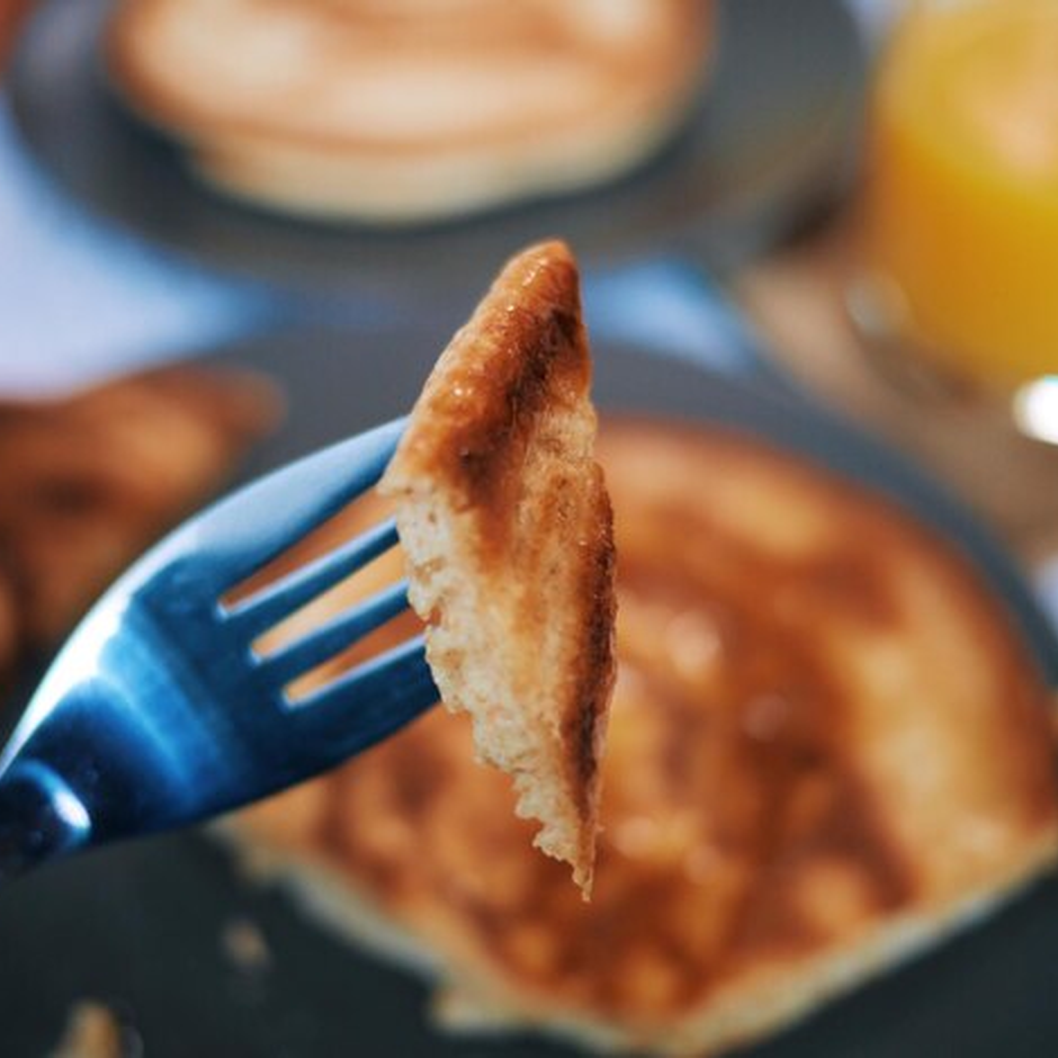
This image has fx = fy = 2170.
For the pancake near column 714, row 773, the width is 4.5 in.
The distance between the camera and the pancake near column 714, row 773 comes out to 13.5 in.
